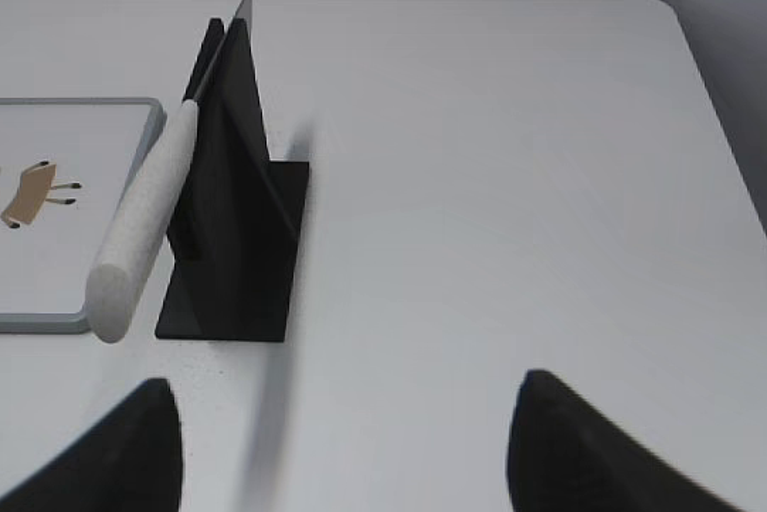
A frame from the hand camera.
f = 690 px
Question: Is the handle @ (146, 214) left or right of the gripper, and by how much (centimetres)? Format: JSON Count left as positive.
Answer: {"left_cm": 8}

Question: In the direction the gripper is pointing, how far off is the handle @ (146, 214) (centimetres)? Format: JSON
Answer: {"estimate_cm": 17}

